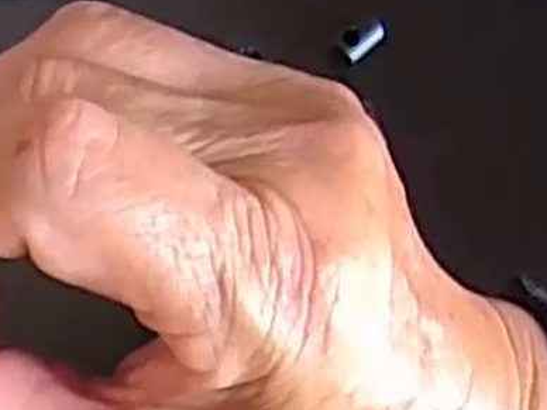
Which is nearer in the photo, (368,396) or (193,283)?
(193,283)

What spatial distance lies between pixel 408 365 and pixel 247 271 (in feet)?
0.137

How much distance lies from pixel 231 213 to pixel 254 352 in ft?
0.066

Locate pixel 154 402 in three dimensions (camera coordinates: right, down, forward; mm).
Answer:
(-19, 32, 172)

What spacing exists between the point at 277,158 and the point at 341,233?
15 mm

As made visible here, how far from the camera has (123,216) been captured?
13.7 centimetres

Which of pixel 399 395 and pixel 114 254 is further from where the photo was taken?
pixel 399 395

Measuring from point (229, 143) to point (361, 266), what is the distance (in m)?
0.027

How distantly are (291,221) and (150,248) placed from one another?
0.071 feet

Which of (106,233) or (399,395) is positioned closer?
(106,233)

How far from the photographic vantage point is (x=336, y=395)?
0.160 meters

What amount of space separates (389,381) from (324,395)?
1.6 centimetres

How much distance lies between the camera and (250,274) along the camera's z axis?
146 millimetres

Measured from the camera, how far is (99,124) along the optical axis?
14.0 cm

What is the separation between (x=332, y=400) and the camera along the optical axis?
160 millimetres

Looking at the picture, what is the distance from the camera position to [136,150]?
0.141 metres

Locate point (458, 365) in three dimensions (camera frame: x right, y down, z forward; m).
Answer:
(0.034, 0.029, 0.192)

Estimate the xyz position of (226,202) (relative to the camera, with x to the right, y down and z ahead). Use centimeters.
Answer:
(-0.7, 0.0, 14.6)

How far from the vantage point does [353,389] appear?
162mm

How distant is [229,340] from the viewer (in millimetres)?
148

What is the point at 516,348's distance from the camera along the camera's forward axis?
219mm
